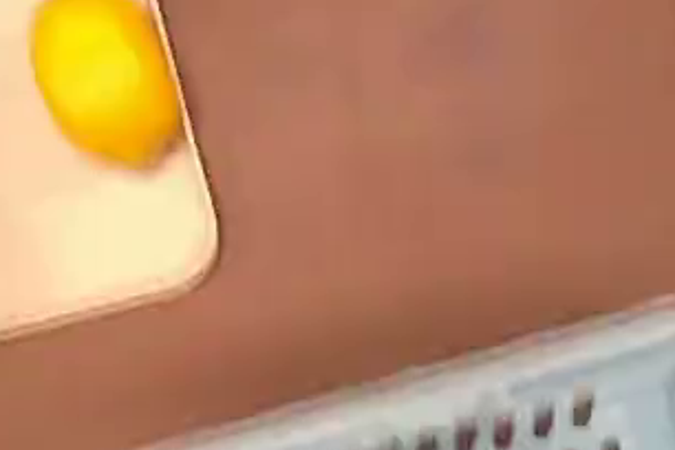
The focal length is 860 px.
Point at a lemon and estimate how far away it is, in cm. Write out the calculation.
Pixel: (102, 71)
Edge pixels: (43, 92), (164, 53)
Apparent span = √((164 − 43)² + (92 − 53)²) = 127 px
Real span ≈ 5.6 cm
Distance = focal length × real span / apparent span = 860 × 5.6 / 127 = 37.9 cm
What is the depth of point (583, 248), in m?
0.442
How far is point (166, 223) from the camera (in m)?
0.437
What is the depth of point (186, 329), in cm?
44.8
